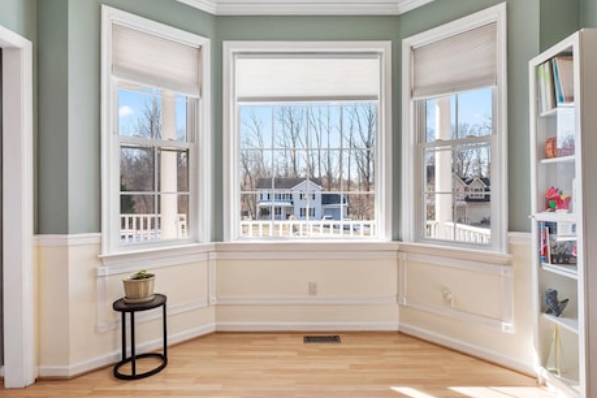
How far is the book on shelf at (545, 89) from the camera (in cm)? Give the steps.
Opposite edges: (545, 62), (548, 111)
Physical size ≈ 30.6 cm
Apparent size = √((548 - 545)² + (111 - 62)²) = 49 px
Focal length ≈ 430 px
Depth = focal length · physical size / apparent size = 430 · 30.6 / 49 = 268.5 cm
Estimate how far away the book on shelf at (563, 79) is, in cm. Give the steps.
Opposite edges: (562, 55), (565, 103)
Physical size ≈ 28.0 cm
Apparent size = √((565 - 562)² + (103 - 55)²) = 48 px
Depth = focal length · physical size / apparent size = 430 · 28.0 / 48 = 250.8 cm
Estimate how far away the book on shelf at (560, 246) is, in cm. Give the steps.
Opposite edges: (557, 222), (557, 264)
Physical size ≈ 25.6 cm
Apparent size = 264 - 222 = 42 px
Depth = focal length · physical size / apparent size = 430 · 25.6 / 42 = 262.1 cm
